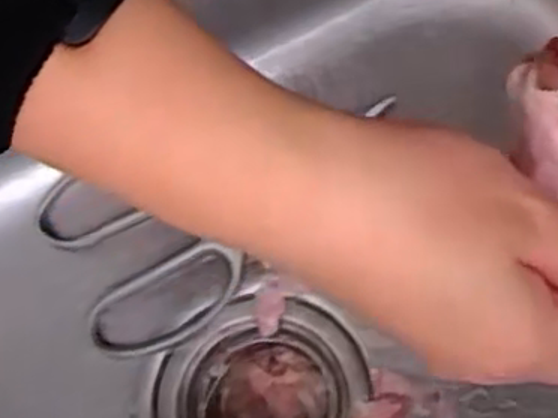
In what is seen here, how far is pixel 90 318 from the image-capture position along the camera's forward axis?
50.4 centimetres

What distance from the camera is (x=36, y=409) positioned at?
1.623ft

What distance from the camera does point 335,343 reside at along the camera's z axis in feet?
1.626

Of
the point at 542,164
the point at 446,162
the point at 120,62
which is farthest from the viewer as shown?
the point at 542,164

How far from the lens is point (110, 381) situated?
0.497 metres

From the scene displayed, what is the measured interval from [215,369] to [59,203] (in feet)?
0.400

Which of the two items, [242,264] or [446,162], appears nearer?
[446,162]

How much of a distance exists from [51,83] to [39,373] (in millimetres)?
310

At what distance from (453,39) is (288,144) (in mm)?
321

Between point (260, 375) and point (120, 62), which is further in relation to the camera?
point (260, 375)

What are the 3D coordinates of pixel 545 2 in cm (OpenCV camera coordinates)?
(14.6, -11.4, 50.2)

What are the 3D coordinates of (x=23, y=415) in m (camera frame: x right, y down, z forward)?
(-0.129, 0.105, 0.495)

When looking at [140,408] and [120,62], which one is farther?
[140,408]

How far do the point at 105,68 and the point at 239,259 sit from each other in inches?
11.35

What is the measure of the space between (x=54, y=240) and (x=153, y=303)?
0.062 metres

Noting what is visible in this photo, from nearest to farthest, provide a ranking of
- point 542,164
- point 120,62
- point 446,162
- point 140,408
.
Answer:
point 120,62 → point 446,162 → point 542,164 → point 140,408

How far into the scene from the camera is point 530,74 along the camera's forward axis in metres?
0.273

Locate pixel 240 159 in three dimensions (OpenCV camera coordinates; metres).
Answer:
(-0.009, -0.012, 0.227)

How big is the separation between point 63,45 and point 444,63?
0.347 meters

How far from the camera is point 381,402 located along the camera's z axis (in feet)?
1.566

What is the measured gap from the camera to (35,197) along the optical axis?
0.514 metres

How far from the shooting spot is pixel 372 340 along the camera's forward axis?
1.600 feet

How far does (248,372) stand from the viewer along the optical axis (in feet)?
1.775
